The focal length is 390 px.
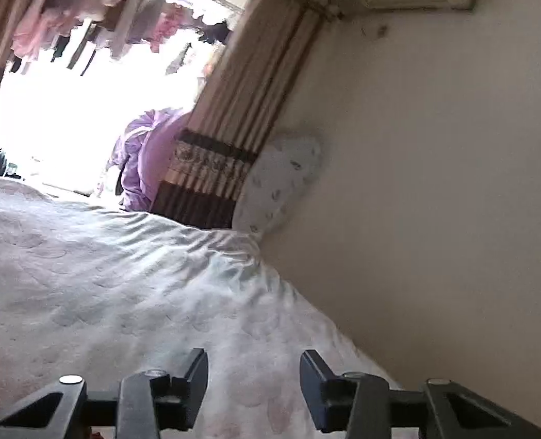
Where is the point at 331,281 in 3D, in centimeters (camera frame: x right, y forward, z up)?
(30.3, 188.5, -30.1)

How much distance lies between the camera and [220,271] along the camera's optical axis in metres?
1.286

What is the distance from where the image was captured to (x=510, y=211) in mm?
1294

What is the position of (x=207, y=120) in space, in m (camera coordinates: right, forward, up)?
(-0.327, 2.008, 0.531)

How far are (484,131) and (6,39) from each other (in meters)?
2.088

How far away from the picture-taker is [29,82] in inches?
78.29

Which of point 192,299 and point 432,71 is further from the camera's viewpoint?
point 432,71

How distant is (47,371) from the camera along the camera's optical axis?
516 millimetres

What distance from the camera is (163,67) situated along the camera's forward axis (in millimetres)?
2371

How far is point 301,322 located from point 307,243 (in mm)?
935

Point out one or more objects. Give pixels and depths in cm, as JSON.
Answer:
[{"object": "pale wall", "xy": [476, 186], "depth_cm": 142.7}, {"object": "pillow", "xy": [280, 181], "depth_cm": 216.1}, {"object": "floral bedspread", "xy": [38, 280], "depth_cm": 74.0}]

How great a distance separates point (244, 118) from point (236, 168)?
11.09 inches

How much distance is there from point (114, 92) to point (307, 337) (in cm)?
203.8

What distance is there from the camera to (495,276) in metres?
1.279

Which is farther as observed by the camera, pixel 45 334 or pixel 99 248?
pixel 99 248

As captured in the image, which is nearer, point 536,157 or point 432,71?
point 536,157

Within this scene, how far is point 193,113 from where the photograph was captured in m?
1.963

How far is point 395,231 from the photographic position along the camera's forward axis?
1.681m
